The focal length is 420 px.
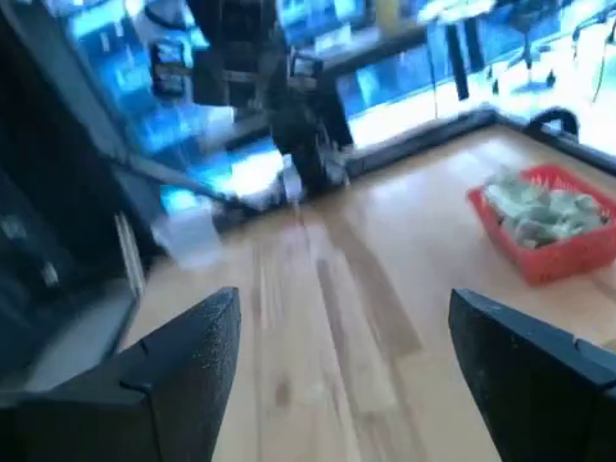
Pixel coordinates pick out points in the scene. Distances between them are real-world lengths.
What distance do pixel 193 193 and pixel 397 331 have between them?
1.684 feet

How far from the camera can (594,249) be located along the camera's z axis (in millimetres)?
401

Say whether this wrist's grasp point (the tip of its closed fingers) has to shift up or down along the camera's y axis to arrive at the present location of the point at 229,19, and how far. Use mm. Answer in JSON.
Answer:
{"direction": "up", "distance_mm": 237}

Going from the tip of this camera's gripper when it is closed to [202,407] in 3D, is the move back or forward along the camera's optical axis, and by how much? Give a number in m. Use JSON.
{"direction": "back", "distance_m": 0.030}

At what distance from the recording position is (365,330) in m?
0.47

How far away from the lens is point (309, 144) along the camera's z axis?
0.77 metres

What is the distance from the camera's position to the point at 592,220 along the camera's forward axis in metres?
0.41

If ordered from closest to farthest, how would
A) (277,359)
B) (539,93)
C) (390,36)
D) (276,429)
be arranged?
1. (276,429)
2. (277,359)
3. (390,36)
4. (539,93)

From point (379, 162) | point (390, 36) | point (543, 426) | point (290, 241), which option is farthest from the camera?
point (390, 36)

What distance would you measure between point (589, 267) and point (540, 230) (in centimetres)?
6.0

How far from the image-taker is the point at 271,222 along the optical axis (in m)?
0.78

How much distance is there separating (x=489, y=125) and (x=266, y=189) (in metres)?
0.46

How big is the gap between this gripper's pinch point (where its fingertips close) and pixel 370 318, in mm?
381

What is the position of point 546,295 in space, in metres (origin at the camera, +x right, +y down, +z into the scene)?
(0.240, 0.065, 0.415)

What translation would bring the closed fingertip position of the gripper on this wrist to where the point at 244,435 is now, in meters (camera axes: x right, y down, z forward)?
(-0.073, 0.180, 0.293)

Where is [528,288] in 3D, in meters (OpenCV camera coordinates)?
(0.230, 0.060, 0.432)

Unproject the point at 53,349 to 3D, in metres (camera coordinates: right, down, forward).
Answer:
(-0.419, 0.195, 0.679)

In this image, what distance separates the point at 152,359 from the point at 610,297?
1.468 ft

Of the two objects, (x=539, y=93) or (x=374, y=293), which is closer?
(x=374, y=293)

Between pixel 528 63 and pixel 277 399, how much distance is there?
4318mm

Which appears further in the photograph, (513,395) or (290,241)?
(290,241)

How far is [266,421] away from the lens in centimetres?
40.8

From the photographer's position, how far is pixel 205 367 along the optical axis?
0.08 m

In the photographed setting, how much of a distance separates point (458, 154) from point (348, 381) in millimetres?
499

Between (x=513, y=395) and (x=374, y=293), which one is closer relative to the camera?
(x=513, y=395)

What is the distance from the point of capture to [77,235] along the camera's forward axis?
0.82 metres

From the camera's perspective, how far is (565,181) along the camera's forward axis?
0.48 metres
